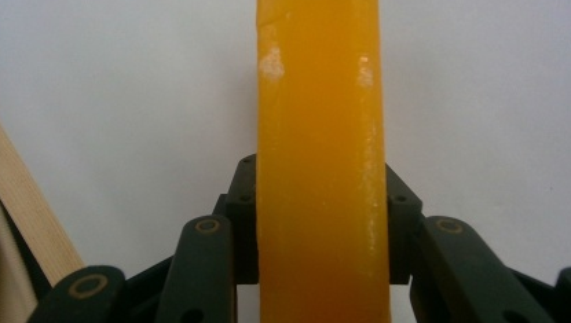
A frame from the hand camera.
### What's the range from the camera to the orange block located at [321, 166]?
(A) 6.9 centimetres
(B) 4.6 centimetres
(A) 6.9 centimetres

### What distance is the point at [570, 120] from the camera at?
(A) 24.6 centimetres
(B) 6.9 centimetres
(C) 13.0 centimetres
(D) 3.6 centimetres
(C) 13.0 centimetres

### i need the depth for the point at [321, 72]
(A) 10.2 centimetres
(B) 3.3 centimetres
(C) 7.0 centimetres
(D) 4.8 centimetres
(C) 7.0 centimetres

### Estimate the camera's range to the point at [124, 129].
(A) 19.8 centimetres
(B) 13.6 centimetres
(B) 13.6 centimetres

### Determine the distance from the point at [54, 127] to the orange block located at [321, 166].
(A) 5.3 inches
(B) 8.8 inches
(A) 5.3 inches

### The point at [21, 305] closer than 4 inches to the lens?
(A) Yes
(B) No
(B) No

